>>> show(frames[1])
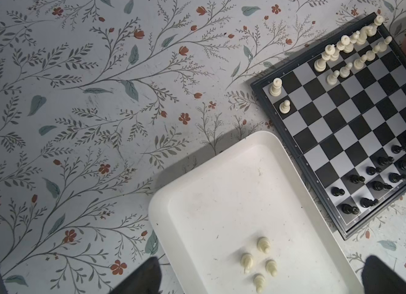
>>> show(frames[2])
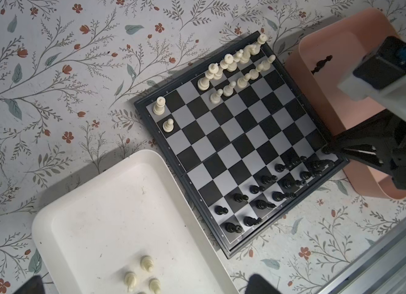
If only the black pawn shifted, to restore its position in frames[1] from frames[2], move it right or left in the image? Right
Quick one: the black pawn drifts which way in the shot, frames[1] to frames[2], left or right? Left
